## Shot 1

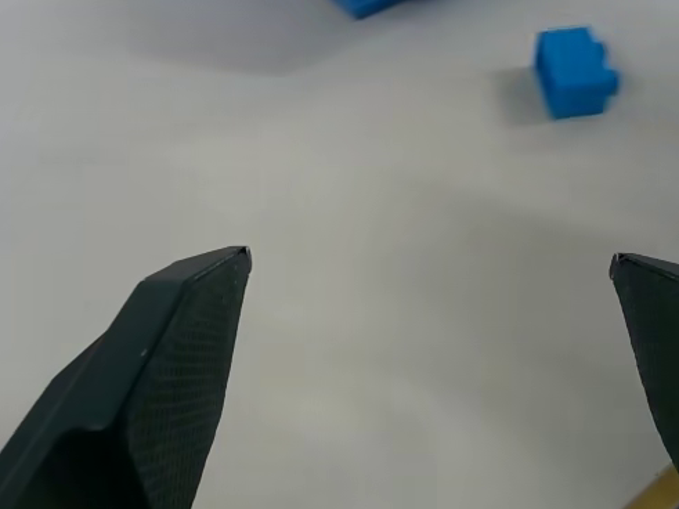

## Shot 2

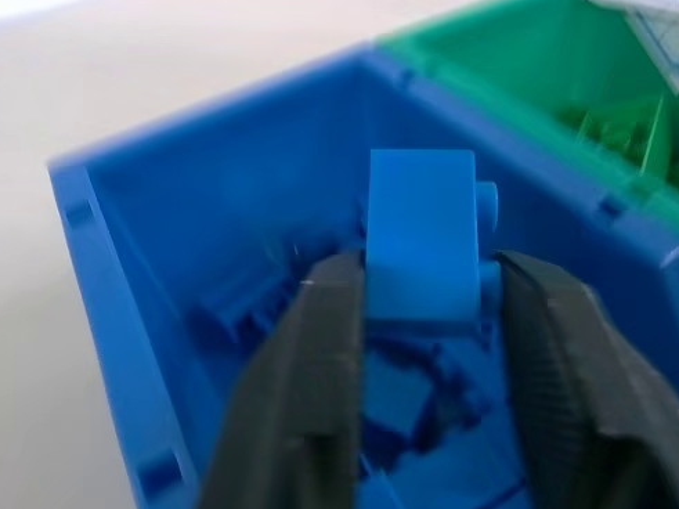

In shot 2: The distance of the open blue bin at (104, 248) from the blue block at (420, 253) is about 97 millimetres.
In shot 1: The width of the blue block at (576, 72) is 24 millimetres.
